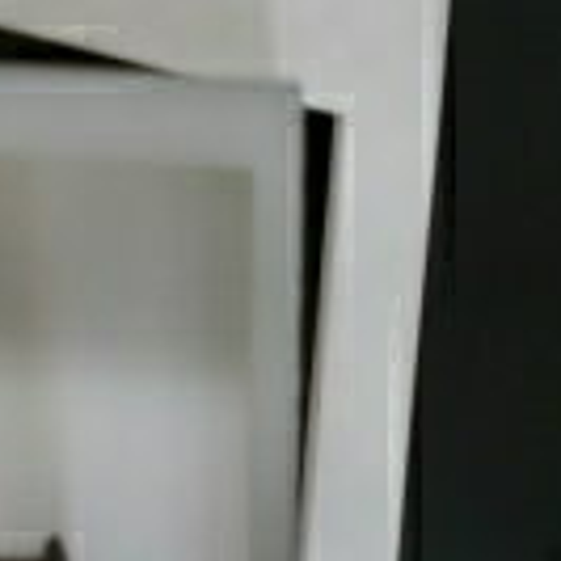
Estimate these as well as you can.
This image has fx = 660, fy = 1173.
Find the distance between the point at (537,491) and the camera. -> Around 17.4 centimetres.
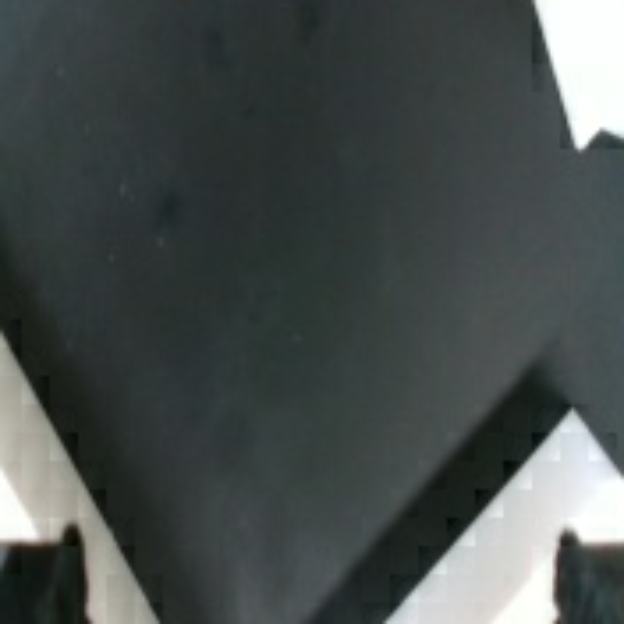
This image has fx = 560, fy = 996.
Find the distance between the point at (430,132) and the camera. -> Around 18.9 centimetres.
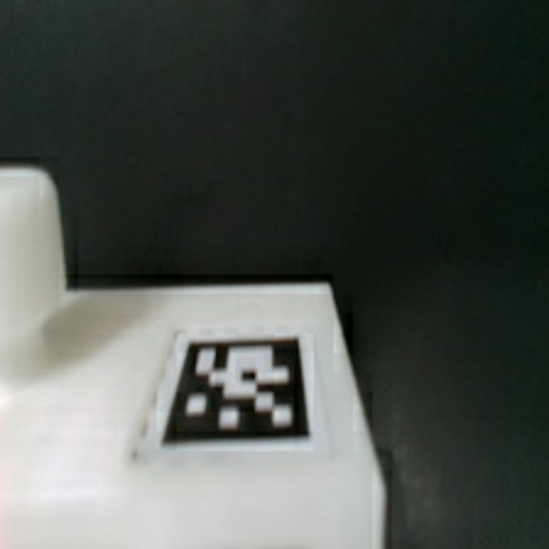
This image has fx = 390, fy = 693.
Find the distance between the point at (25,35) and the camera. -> Around 8.8 centimetres.
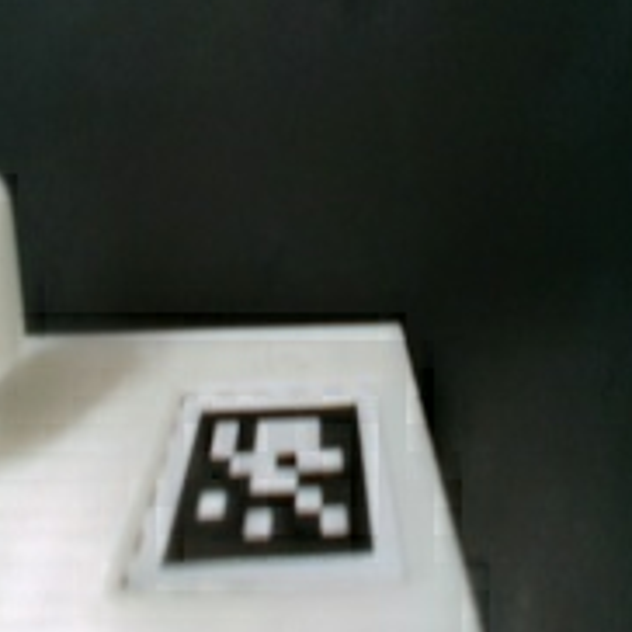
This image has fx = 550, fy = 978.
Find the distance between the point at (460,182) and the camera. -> Around 10.4 centimetres.
